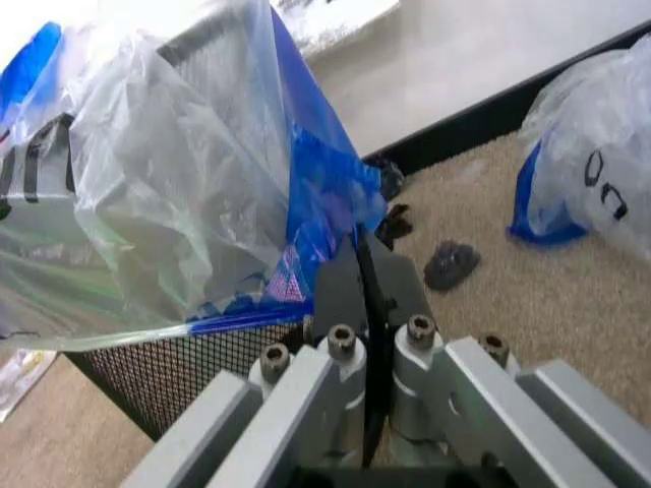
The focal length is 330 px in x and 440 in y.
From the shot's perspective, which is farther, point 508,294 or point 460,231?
point 460,231

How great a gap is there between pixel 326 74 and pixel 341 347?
496 millimetres

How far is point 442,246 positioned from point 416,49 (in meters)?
0.224

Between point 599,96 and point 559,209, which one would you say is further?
point 559,209

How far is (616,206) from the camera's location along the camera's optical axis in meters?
0.258

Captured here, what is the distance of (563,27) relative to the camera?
1.380 ft

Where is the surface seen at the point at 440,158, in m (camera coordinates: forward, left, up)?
(0.536, -0.192, 0.107)

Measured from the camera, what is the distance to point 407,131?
535 mm

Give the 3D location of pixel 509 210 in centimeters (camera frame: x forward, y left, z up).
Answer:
(39.6, -22.5, 3.2)

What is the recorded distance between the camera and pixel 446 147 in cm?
52.6

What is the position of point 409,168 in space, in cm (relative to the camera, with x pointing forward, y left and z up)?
(55.7, -14.6, 9.8)

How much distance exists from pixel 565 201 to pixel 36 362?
4.215 ft

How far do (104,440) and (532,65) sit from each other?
0.763m

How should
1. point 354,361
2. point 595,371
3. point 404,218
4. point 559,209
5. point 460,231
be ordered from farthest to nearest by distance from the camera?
point 404,218
point 460,231
point 559,209
point 595,371
point 354,361

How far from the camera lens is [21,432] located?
0.705 metres

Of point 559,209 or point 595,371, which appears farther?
point 559,209

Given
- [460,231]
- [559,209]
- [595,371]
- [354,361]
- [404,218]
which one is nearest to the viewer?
[354,361]

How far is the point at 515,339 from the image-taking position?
11.48 inches

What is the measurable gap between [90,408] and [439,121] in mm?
732

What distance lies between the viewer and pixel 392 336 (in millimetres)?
94

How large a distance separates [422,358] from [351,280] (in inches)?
1.27

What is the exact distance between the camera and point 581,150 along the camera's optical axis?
10.66 inches

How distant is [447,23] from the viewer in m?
0.453
